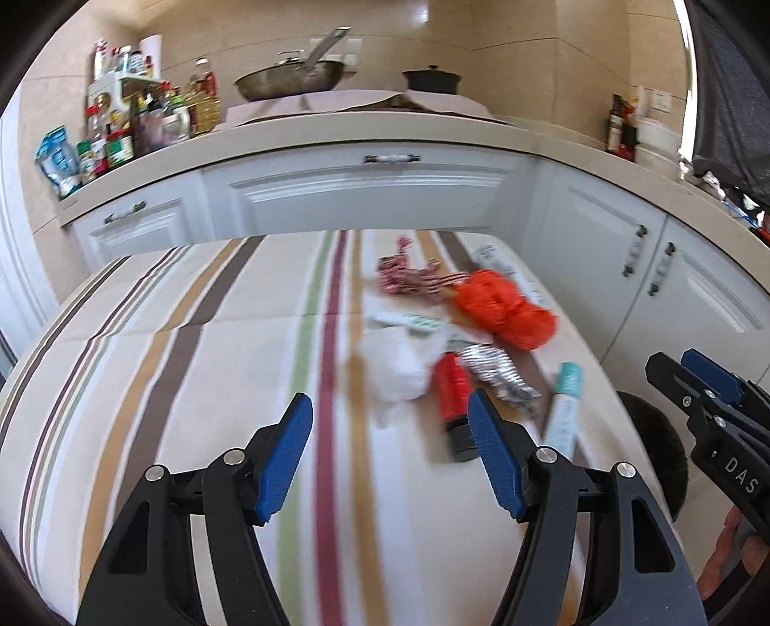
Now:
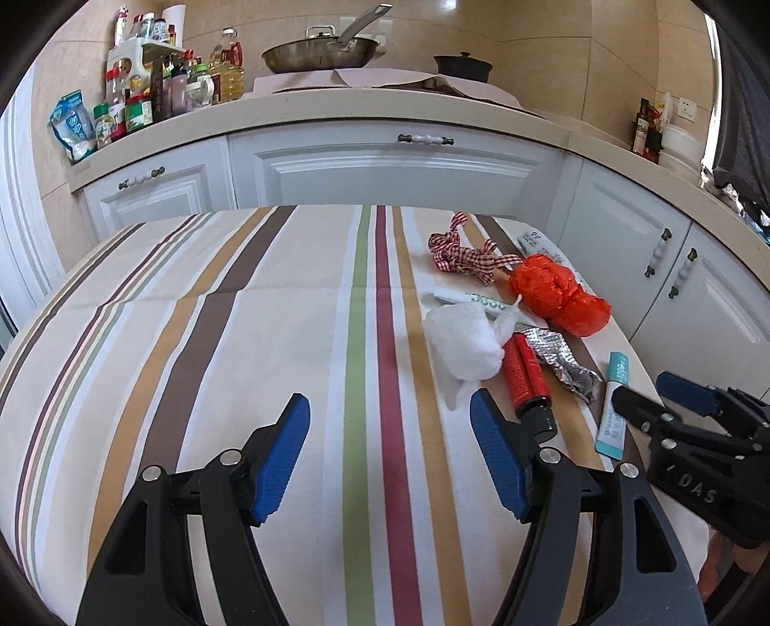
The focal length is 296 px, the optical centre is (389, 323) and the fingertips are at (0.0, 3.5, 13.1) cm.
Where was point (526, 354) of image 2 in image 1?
[455, 373]
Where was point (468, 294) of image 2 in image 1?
[408, 316]
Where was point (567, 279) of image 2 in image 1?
[507, 293]
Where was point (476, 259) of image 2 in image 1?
[421, 280]
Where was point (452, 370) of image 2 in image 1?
[379, 391]
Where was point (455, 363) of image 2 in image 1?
[381, 385]
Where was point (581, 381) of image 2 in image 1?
[522, 396]
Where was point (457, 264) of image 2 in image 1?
[405, 286]
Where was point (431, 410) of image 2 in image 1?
[363, 429]
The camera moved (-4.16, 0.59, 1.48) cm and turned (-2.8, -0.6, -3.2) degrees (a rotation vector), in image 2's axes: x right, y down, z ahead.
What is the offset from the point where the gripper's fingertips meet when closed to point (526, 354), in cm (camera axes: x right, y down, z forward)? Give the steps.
Same point in image 1: (455, 373)
Lens distortion: too large to triangulate
Depth by eye ≈ 16.6 cm
Right of the camera ≈ 8.3 cm
Down from the camera ≈ 1.9 cm
From the fingertips = (right, down, depth) - fingertips = (8.3, 1.9, 16.6) - (0.0, 3.5, 13.1) = (8.3, -1.6, 3.5) cm
Is that point where the fingertips would close? no
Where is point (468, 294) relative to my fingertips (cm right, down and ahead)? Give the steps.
Same point in image 1: (408, 316)
Lens distortion: small
With the camera's turn undone = (408, 316) rotated by (2.8, 0.6, 3.2) degrees = (412, 303)
Shift in x = 412 - 468 = -56 px
Pixels from centre = 412 - 389 = 23 px
Depth = (focal length · move right - pixels from centre · move ahead) / shift = (296 · (-4.16) - 23 · 1.48) / (-56) = (-1231.36 - 34.04) / (-56) = -1265.4 / (-56) = 22.6 cm
Right of the camera ≈ 6.2 cm
Down from the camera ≈ -2.2 cm
From the fingertips = (right, down, depth) - fingertips = (6.2, -2.2, 22.6) - (0.0, 3.5, 13.1) = (6.2, -5.7, 9.5) cm
Is that point where the fingertips would close? no
